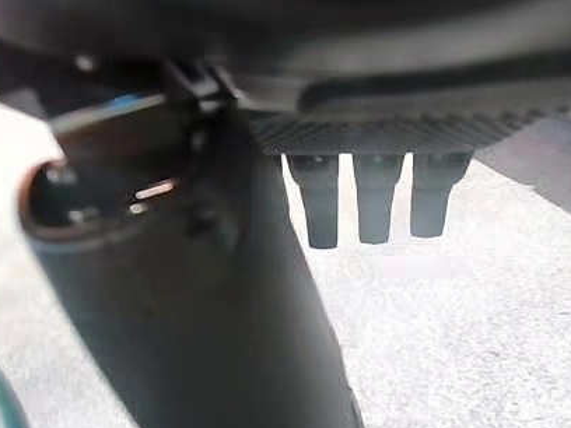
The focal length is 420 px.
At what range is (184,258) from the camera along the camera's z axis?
0.191ft

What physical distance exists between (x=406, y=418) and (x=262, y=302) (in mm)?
435

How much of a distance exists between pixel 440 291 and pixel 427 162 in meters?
0.47

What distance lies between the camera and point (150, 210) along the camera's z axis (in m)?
0.06

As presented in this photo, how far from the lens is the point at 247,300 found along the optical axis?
0.06 meters

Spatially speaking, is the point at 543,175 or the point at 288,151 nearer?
the point at 288,151

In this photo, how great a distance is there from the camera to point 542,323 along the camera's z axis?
45.7 cm

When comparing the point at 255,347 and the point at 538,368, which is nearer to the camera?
the point at 255,347

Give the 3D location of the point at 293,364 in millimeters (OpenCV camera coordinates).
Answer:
(1, 26, 71)

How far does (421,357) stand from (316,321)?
449 millimetres

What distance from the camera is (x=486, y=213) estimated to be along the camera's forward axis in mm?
620

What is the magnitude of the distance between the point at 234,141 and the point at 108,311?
29 mm

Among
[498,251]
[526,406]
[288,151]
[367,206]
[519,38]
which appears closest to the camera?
[519,38]

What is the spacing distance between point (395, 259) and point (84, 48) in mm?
581

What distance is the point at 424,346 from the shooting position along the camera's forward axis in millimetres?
480

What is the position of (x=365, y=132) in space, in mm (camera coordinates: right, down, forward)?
(13, -13, 71)

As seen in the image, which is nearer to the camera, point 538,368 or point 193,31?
point 193,31

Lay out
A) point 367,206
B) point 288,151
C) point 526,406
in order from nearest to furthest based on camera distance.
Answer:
point 288,151 < point 367,206 < point 526,406

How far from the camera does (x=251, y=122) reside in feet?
0.21

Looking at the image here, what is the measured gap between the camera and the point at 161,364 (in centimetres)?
6.3

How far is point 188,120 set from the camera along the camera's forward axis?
0.06 metres

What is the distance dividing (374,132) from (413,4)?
0.03 m

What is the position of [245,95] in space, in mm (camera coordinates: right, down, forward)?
(-5, -15, 58)
